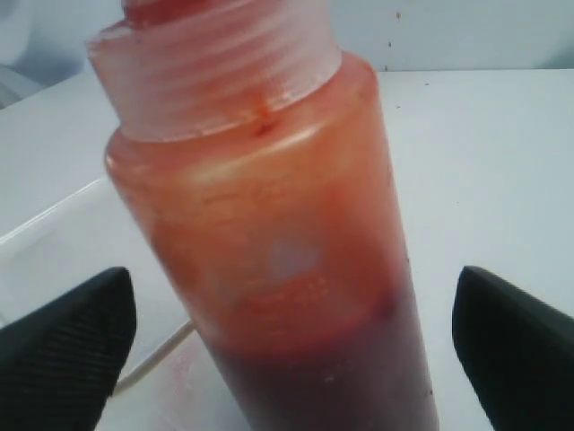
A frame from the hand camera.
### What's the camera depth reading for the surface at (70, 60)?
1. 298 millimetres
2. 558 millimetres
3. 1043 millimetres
3. 1043 millimetres

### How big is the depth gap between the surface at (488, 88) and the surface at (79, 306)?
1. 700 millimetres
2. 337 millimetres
2. 337 millimetres

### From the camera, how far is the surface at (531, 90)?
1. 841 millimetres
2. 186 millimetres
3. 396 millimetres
3. 396 millimetres

